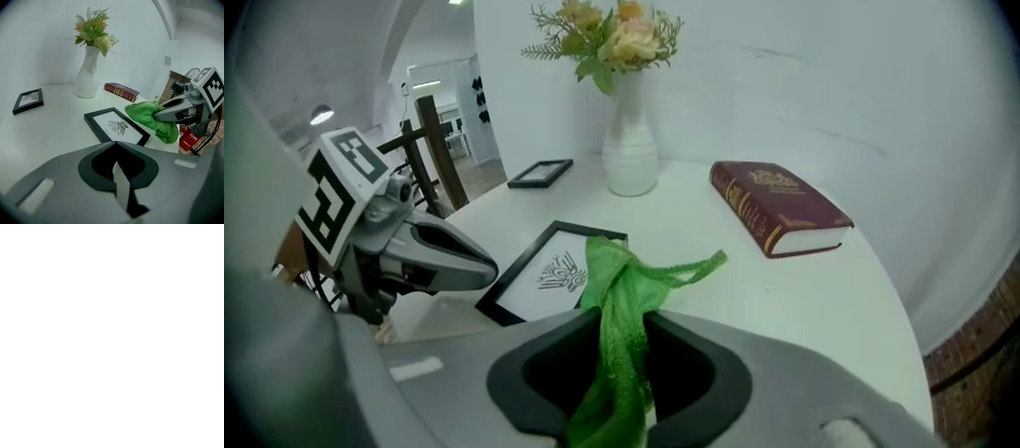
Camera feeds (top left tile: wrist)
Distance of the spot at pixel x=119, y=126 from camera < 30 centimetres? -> Yes.
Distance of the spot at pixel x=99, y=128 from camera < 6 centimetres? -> No.
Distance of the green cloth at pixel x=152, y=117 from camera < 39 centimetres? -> Yes.
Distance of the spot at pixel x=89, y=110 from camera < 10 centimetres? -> No.
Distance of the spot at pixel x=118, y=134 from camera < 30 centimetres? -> Yes.
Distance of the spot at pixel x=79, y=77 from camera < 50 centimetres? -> Yes.
